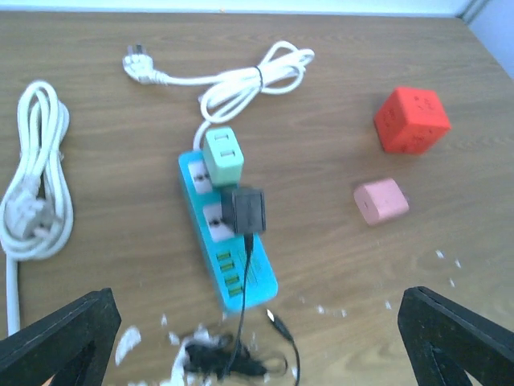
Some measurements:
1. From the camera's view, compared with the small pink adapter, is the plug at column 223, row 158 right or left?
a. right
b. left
b. left
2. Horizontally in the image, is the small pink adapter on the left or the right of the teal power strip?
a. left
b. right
b. right
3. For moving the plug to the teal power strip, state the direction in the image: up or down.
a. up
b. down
b. down
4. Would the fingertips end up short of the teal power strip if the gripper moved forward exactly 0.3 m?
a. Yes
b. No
b. No
